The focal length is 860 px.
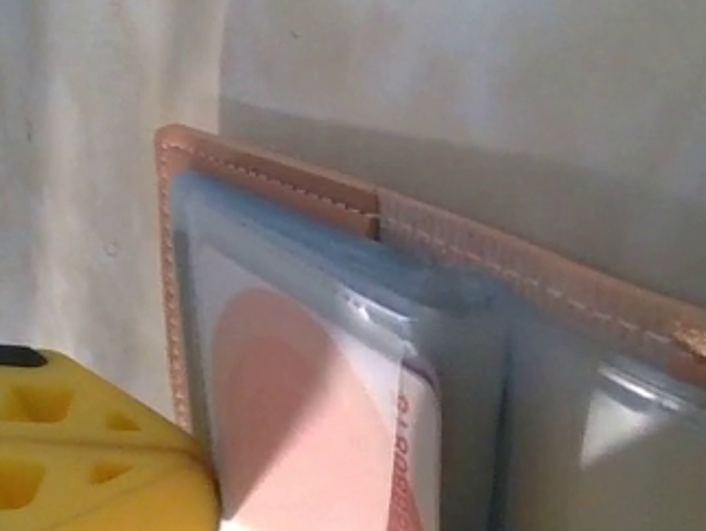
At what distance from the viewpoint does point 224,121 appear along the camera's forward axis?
14.4 cm

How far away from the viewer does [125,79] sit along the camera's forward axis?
174 millimetres

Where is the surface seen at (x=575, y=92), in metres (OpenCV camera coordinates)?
(0.022, -0.017, 0.086)

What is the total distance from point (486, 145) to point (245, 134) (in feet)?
0.176

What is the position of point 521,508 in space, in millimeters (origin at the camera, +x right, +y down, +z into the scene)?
(19, 28, 98)

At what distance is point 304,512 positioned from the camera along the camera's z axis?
0.366 feet

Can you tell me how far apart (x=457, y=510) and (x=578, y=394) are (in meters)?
0.018

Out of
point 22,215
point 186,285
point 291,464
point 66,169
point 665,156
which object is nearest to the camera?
point 665,156

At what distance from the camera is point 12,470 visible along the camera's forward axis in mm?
123

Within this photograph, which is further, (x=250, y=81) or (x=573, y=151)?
(x=250, y=81)

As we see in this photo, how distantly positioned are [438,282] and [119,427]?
0.066 m

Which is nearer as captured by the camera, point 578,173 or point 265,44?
point 578,173

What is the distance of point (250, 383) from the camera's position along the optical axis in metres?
0.119

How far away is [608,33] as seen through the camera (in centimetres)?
8.2

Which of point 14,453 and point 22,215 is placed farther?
point 22,215

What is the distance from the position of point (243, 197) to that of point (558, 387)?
57 millimetres

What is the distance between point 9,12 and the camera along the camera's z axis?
228 mm

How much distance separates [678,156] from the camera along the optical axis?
78mm

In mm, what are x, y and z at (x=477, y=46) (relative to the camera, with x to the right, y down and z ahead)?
(14, -24, 96)

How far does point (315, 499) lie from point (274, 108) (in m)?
0.059

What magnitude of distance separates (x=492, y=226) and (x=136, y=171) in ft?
0.326

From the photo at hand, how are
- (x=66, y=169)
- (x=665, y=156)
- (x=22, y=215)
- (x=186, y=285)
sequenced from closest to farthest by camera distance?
1. (x=665, y=156)
2. (x=186, y=285)
3. (x=66, y=169)
4. (x=22, y=215)

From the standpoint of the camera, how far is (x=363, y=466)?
98 millimetres
